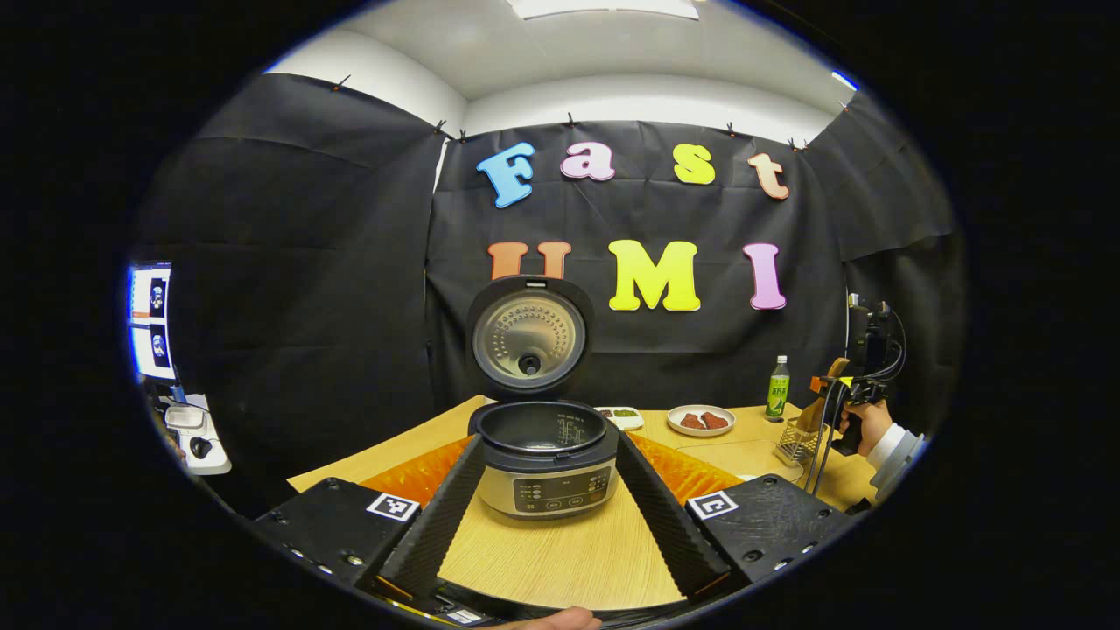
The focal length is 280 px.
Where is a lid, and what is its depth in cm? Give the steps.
Pixel: (530, 309)
Edge pixels: (468, 337), (588, 337)
Apparent size = 588 - 468 = 120 px
Real size ≈ 20.2 cm
Depth = focal length × real size / apparent size = 280 × 20.2 / 120 = 47.1 cm
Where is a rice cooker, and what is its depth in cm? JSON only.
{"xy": [522, 488], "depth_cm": 26.6}
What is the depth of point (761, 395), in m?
0.794
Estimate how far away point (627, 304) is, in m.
0.908
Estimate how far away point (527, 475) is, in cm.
26.2
